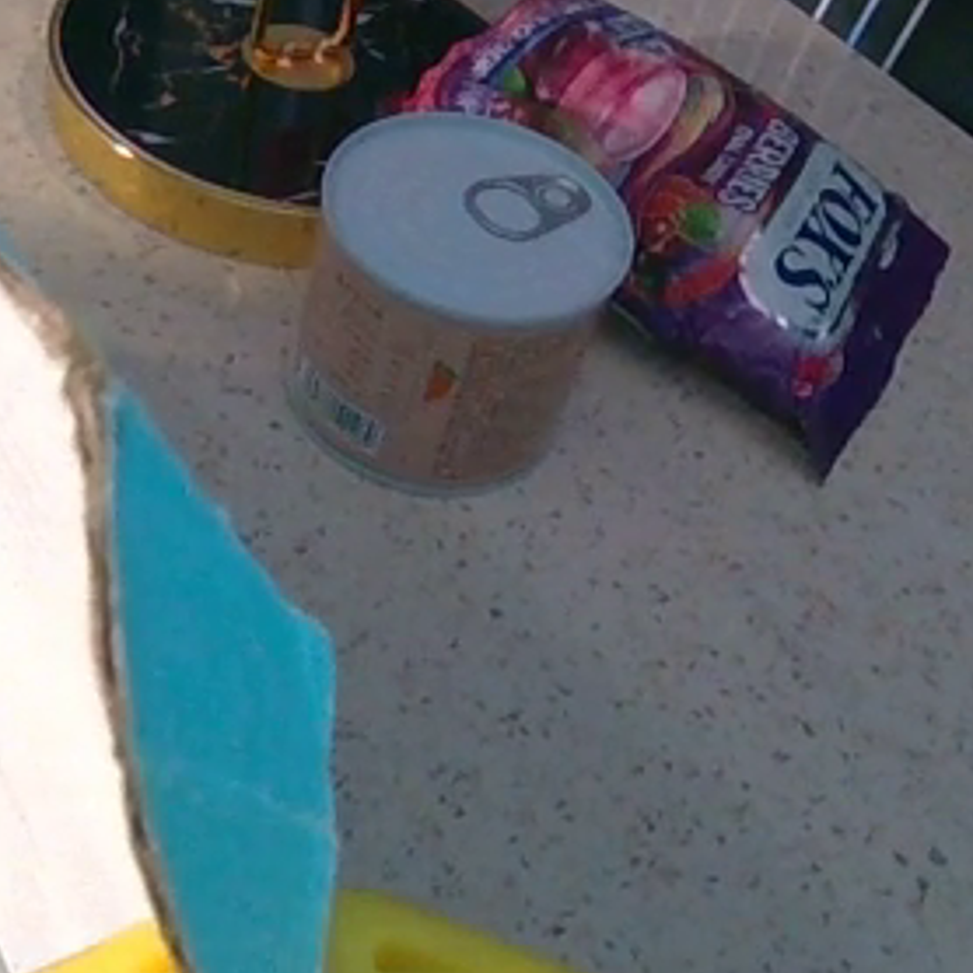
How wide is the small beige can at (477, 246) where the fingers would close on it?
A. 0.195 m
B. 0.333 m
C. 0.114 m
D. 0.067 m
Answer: D
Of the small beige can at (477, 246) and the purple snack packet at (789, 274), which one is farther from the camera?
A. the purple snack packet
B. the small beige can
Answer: A
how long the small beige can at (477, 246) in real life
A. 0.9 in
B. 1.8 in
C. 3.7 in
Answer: C
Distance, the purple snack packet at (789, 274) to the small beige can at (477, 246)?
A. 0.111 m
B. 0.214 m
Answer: A
